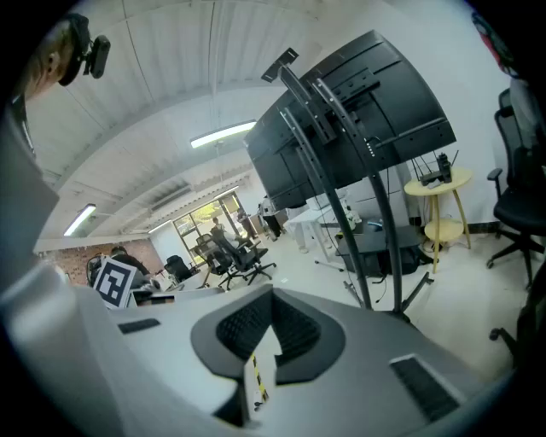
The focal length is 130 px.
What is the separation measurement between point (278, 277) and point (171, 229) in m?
4.452

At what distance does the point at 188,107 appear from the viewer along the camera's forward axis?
1.391m

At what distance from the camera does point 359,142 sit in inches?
16.75

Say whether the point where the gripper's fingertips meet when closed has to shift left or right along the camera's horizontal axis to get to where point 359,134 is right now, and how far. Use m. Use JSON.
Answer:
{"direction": "right", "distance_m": 0.364}

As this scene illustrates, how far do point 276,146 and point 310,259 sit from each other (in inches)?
74.09

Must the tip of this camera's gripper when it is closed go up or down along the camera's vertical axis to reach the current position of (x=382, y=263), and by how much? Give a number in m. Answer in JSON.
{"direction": "down", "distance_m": 0.393}

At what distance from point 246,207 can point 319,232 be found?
322.8 centimetres

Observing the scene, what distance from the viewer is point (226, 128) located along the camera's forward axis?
5.990 feet

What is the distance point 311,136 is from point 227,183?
4228 mm

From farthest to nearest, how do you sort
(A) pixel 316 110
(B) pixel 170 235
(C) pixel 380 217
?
(B) pixel 170 235
(C) pixel 380 217
(A) pixel 316 110

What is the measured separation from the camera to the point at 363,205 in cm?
127.4

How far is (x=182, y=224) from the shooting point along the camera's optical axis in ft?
13.493

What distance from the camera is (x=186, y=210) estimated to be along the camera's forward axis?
4195 millimetres

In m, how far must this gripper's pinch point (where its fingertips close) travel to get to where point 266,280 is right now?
2.234

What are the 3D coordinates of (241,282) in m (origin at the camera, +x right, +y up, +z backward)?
(-0.645, -1.328, -2.423)

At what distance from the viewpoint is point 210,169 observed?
362.1 centimetres

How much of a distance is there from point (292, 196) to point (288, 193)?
3.5 centimetres

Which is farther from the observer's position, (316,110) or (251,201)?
(251,201)

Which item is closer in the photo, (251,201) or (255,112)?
(255,112)

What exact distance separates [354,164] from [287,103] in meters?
0.561

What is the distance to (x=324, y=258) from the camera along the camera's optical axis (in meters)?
1.653

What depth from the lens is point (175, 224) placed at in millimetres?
4103

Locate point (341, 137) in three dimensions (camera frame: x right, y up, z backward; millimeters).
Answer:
(340, 393, -536)

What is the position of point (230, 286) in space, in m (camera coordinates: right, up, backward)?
(-0.876, -1.435, -2.443)

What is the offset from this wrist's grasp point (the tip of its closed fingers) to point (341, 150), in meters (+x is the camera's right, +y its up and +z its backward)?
(0.351, 0.388, -0.454)

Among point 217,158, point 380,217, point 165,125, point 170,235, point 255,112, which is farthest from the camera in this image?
point 170,235

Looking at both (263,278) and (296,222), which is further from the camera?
(263,278)
